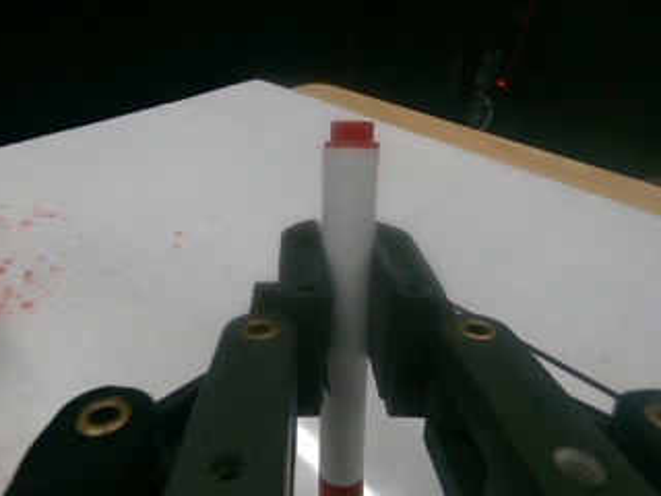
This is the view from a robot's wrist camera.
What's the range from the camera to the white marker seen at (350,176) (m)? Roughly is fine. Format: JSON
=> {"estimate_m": 0.09}
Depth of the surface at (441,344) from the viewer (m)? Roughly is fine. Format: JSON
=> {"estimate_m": 0.07}
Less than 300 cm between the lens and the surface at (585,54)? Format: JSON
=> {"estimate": true}
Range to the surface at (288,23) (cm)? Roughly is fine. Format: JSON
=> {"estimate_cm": 121}
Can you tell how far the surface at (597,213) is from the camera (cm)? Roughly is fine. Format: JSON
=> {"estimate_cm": 30}
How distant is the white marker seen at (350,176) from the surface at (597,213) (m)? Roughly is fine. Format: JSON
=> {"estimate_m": 0.27}
